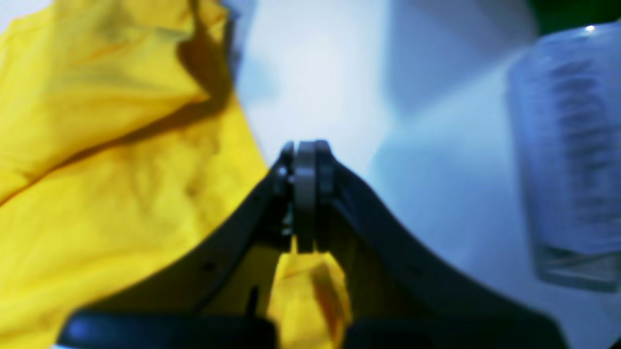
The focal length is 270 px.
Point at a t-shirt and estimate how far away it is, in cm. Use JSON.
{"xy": [96, 193], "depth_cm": 18.1}
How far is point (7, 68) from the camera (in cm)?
19.0
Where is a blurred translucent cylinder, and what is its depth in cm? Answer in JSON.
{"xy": [567, 159], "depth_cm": 16.2}
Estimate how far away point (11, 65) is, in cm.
19.0
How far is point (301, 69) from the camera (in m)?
0.192
